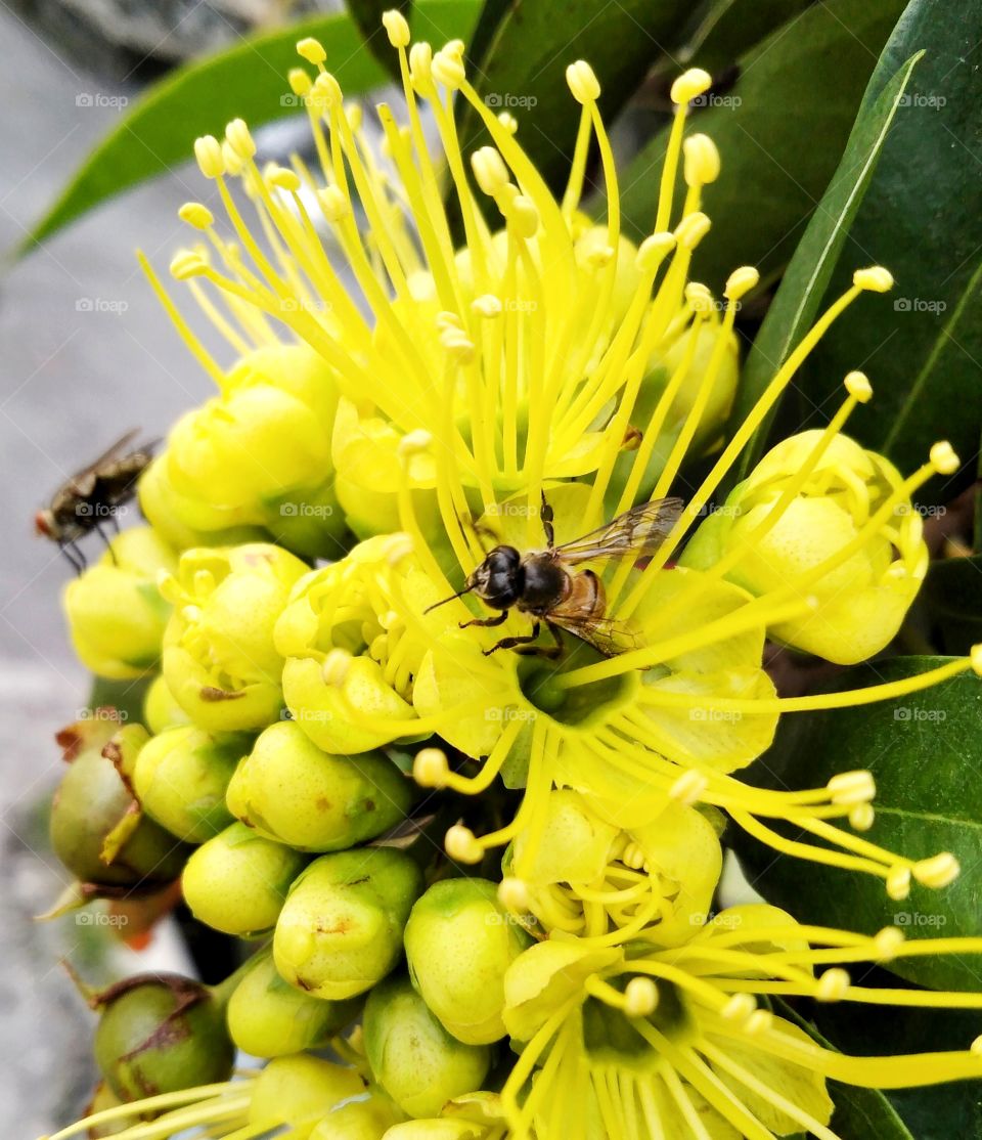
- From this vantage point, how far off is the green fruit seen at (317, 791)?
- about 3.8 in
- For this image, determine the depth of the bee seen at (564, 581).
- about 3.9 in
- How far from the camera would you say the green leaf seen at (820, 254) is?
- about 3.9 in
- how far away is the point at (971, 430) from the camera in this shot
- about 4.4 in
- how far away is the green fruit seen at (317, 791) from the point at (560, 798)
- about 0.5 in
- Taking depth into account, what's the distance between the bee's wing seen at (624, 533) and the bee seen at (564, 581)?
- about 0.2 in
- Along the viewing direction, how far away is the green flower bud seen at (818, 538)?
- about 3.8 in
